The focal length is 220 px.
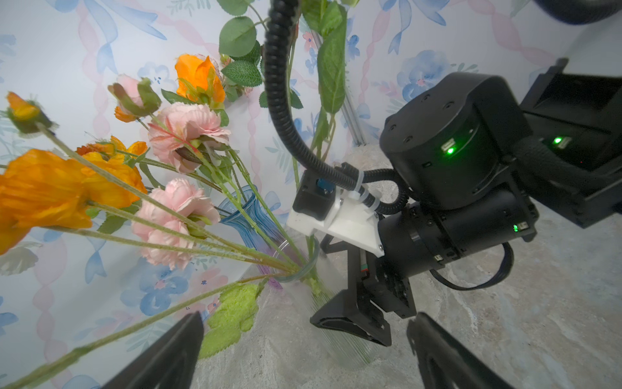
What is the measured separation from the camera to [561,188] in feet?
0.41

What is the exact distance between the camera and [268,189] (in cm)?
69.1

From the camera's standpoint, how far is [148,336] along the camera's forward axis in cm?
51.4

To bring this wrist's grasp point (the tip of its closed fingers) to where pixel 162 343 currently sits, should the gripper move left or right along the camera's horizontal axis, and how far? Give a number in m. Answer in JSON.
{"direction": "left", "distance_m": 0.048}

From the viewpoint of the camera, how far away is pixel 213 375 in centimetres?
43.1

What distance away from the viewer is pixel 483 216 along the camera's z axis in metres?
0.14

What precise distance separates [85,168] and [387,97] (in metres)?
0.80

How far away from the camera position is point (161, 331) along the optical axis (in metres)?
0.53

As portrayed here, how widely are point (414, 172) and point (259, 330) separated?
454mm

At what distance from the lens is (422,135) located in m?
0.12

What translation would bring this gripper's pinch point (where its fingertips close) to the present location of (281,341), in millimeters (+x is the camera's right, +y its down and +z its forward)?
(-46, 201, 320)

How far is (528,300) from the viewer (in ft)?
0.93

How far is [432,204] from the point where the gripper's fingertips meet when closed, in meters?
0.11

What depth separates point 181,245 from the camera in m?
0.20

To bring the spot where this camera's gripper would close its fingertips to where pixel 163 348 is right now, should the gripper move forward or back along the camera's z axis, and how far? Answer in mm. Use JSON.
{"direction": "back", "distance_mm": 22}

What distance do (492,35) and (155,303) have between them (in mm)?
979

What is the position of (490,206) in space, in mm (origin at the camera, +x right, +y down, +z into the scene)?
(116, 4, 136)

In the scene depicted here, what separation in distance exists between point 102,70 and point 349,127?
0.75m

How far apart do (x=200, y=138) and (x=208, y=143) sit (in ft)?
0.04

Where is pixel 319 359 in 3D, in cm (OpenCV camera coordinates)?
(2.3, 24.5, 35.8)

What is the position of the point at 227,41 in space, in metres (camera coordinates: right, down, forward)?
(-0.079, -0.148, 0.219)

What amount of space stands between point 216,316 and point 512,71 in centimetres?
75.6

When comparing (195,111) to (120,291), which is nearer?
(195,111)

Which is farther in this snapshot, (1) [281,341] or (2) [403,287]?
(1) [281,341]

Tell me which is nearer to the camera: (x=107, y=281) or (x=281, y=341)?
(x=281, y=341)

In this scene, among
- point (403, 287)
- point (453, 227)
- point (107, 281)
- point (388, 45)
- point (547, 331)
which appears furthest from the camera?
point (388, 45)

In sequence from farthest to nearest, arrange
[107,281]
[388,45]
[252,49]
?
1. [388,45]
2. [107,281]
3. [252,49]
